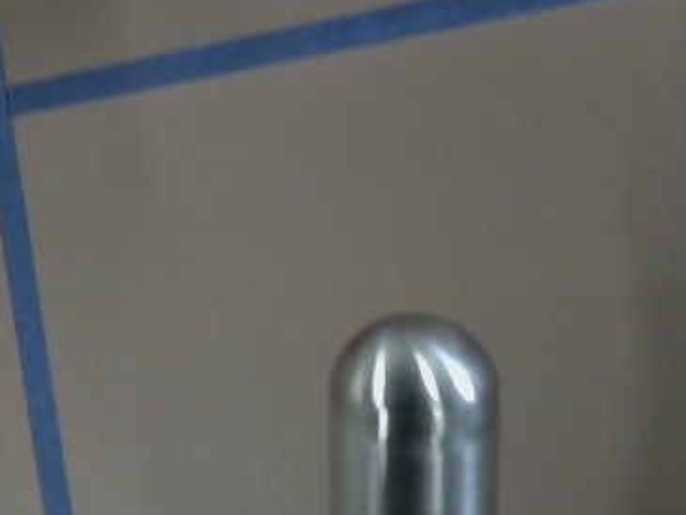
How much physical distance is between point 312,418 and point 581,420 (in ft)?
0.228

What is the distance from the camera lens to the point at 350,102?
22.8cm

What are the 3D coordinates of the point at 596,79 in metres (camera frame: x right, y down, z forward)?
(0.062, -0.044, 0.214)

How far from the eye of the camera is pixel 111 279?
24.7 centimetres

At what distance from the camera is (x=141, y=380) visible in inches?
9.72

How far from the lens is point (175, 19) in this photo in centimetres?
23.8

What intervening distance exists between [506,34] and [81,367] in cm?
14.9

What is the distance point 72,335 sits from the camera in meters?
0.252

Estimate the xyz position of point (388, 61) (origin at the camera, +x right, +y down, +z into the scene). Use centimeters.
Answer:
(1.2, -5.1, 22.5)

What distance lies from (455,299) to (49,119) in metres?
0.125

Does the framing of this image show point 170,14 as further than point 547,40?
Yes

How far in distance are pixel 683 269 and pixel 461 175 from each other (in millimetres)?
58

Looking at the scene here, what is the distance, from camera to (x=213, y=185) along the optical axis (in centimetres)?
23.8

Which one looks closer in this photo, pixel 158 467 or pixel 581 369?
pixel 581 369

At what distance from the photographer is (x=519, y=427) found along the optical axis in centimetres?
22.4

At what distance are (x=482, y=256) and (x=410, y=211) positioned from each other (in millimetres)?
22

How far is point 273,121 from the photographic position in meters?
0.233

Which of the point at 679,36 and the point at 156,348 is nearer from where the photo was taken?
the point at 679,36

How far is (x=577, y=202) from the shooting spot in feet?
0.711

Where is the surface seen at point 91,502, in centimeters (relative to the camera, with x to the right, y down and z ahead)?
(-7.3, 7.1, 25.4)

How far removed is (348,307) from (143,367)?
0.204 ft
